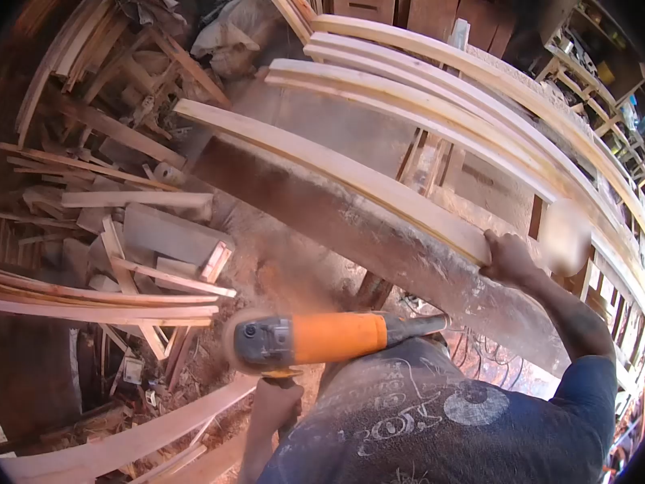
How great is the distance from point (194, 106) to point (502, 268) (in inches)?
31.92

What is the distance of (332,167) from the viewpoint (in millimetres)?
557

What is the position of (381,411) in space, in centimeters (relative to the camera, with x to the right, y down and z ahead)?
(6.5, 18.1, 21.6)

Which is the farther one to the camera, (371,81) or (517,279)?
(371,81)

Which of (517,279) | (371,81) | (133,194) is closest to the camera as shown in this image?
(517,279)

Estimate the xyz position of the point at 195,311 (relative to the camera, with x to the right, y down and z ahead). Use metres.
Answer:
(-0.790, 0.432, 1.355)

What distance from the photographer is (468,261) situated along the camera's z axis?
0.511 meters

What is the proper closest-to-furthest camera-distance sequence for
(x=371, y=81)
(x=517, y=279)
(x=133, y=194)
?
(x=517, y=279), (x=371, y=81), (x=133, y=194)

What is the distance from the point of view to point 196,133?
163.7 cm

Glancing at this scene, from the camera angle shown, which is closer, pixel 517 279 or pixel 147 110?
pixel 517 279

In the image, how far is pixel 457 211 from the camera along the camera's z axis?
556mm

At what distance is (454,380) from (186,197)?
163.9 cm

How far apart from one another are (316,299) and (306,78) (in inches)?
43.49

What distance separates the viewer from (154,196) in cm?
127.6

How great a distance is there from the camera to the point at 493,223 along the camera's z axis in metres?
0.548

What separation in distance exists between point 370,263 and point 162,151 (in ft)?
5.544

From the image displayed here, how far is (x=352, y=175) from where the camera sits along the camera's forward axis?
547mm

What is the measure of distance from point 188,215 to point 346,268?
1.014m

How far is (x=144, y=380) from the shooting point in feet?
4.446

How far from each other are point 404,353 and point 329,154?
454 millimetres

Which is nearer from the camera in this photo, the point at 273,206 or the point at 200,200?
the point at 273,206

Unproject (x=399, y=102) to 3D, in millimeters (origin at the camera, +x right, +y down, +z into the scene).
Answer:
(205, -371, 560)

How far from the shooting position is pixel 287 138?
0.560 meters
